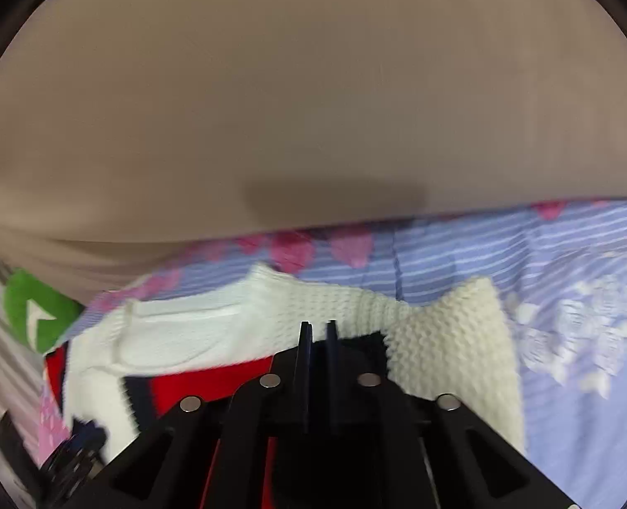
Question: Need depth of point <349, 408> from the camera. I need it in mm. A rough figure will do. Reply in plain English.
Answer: The depth at point <349, 408> is 68 mm.

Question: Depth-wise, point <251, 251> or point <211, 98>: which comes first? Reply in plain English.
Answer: Out of point <251, 251> and point <211, 98>, closest to the camera is point <211, 98>.

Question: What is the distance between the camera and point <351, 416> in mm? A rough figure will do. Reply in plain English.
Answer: Seen from the camera, point <351, 416> lies at a depth of 65 mm.

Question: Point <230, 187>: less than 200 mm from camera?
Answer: Yes.

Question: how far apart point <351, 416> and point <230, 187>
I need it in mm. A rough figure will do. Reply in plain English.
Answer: A straight line from point <351, 416> to point <230, 187> would be 119 mm long.

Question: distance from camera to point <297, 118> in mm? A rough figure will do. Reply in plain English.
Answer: Along the camera's viewing axis, point <297, 118> is 99 mm out.

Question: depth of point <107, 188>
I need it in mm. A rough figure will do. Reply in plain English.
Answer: From the look of it, point <107, 188> is 117 mm from the camera.

